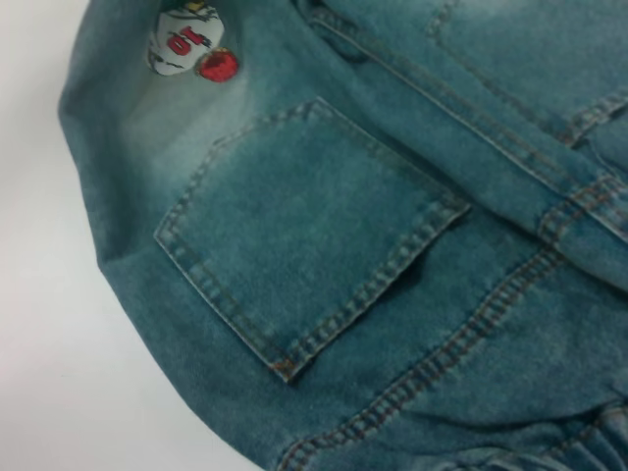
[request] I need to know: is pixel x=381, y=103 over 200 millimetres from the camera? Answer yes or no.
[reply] Yes.
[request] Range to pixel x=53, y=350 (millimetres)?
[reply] About 299 millimetres.
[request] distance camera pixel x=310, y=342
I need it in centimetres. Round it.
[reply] I'd say 26 centimetres.
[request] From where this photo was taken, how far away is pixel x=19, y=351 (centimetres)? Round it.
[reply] The camera is 30 centimetres from pixel x=19, y=351.
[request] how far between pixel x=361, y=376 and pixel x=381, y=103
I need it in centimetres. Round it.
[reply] Best guess: 14 centimetres.
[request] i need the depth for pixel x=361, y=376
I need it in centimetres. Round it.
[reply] Depth: 25 centimetres.
